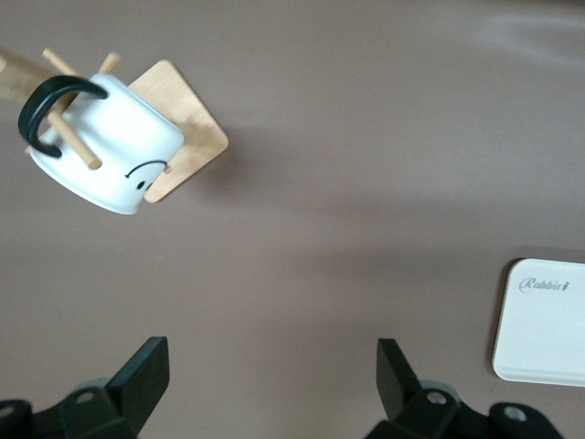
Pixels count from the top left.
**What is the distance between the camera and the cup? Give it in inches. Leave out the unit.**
10.6

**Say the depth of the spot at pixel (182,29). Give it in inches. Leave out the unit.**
21.2

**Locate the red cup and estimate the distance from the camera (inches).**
Can't see any red cup

